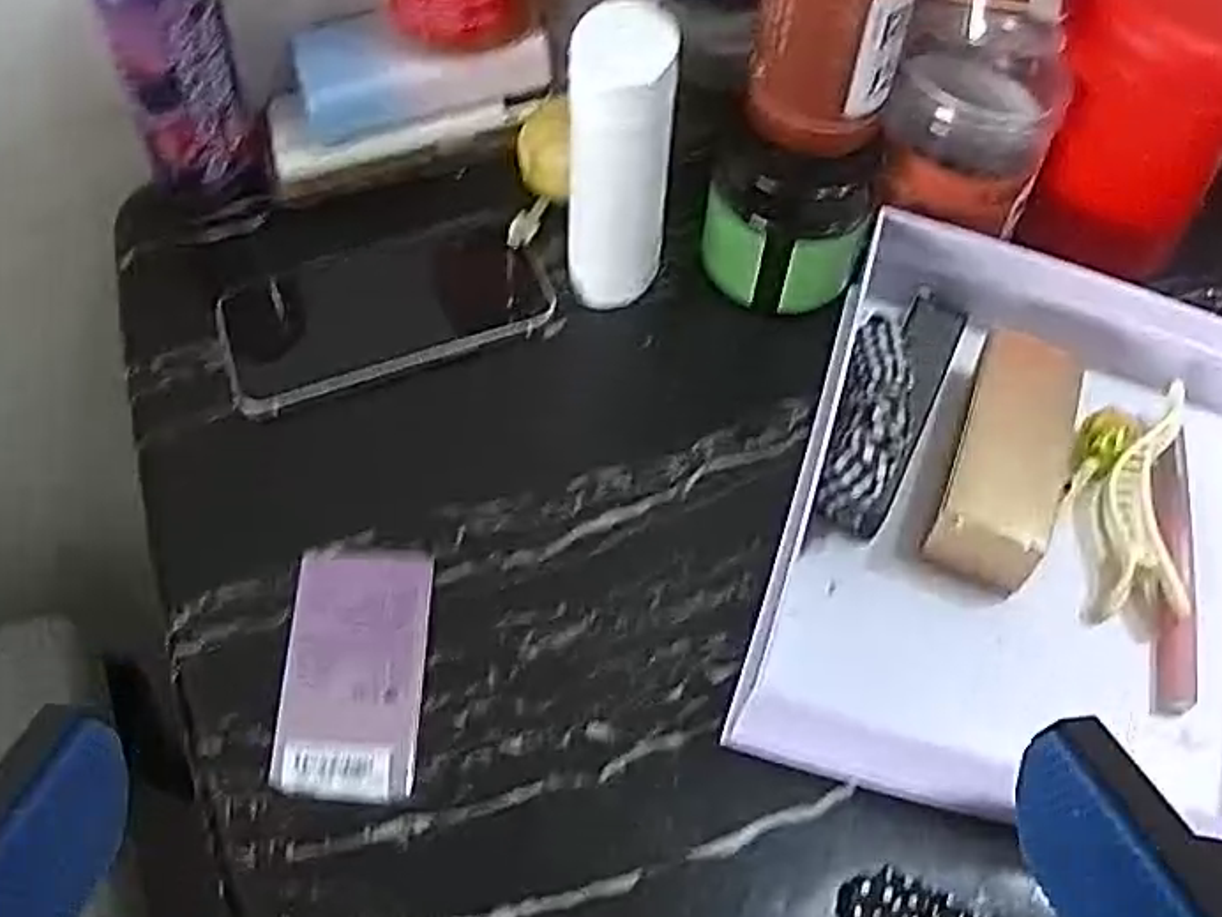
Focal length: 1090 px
Operator: Which horizontal direction in the frame leads the gold case seen at 996,488 to the small purple box seen at 359,672?
Robot: Left.
Operator: Can you confirm whether the small purple box seen at 359,672 is wider than 4 cm?
Robot: Yes.
Operator: Image-space vertical direction needed to move the small purple box seen at 359,672 onto the gold case seen at 996,488: up or down?
Robot: Up.
